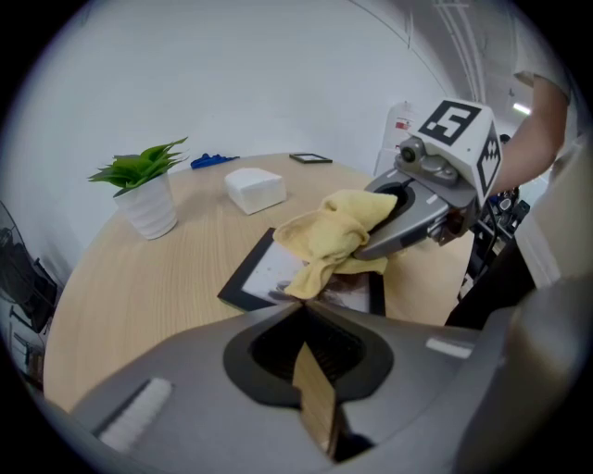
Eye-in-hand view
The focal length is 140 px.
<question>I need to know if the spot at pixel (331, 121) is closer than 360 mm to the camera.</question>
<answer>no</answer>
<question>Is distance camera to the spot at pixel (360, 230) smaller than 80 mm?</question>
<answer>no</answer>
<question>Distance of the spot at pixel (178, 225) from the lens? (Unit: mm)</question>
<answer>220 mm</answer>
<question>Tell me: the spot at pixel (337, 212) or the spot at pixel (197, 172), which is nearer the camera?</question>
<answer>the spot at pixel (337, 212)</answer>
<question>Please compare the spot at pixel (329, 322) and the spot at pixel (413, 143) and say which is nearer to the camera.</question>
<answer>the spot at pixel (329, 322)</answer>
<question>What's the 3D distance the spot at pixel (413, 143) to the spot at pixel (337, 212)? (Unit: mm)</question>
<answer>108 mm</answer>
